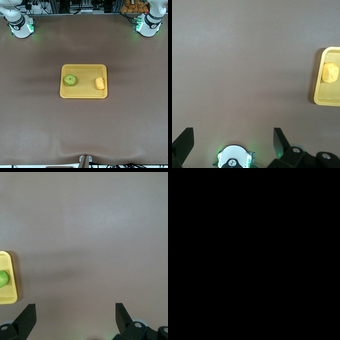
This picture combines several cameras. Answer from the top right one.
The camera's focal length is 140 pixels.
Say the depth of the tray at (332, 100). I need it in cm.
63.5
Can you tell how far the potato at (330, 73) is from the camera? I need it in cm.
56.9
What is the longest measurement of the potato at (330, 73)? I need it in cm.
8.9
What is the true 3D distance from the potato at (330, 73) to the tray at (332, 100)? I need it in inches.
6.0
